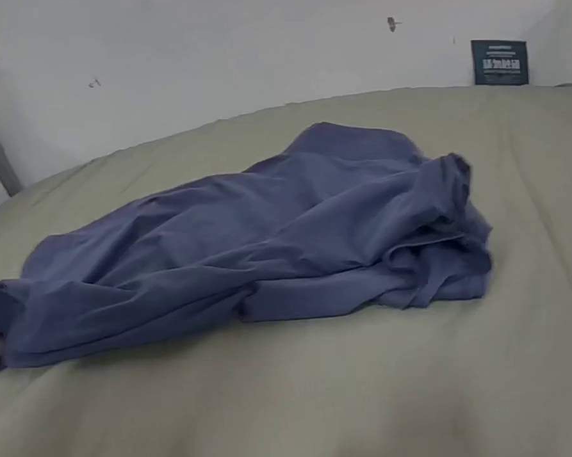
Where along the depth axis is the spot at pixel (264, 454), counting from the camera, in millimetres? 178mm
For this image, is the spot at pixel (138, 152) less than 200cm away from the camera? yes
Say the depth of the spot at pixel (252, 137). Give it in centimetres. 75.5cm
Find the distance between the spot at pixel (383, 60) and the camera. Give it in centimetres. 98.2cm
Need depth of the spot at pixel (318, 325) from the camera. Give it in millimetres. 258mm
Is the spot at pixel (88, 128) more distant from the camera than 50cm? yes
